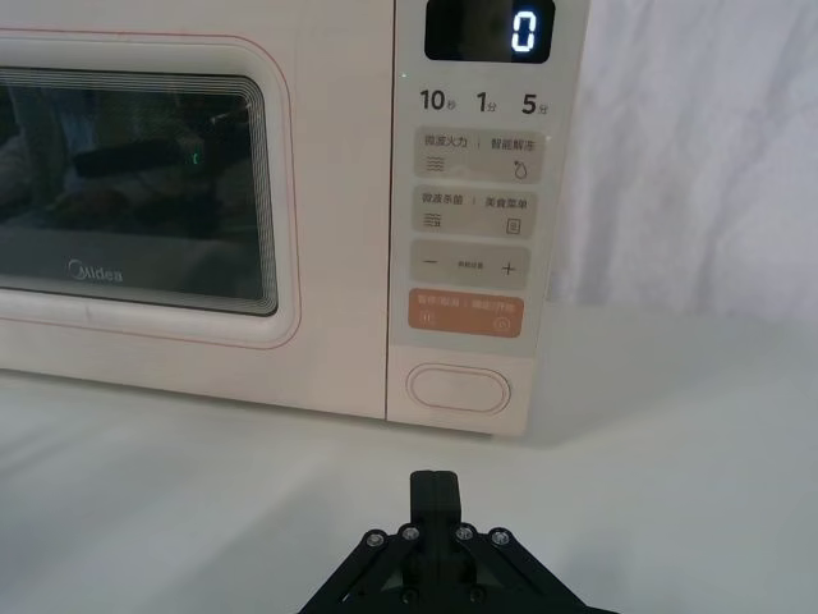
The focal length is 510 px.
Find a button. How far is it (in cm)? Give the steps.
Pixel: (456, 386)
Opposite edges: (406, 382), (510, 393)
Apparent span = √((510 − 406)² + (393 − 382)²) = 105 px
Real span ≈ 5.8 cm
Distance from the camera = focal length × real span / apparent span = 510 × 5.8 / 105 = 28.2 cm
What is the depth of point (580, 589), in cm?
21.9
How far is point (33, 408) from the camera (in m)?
0.31
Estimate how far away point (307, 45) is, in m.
0.22
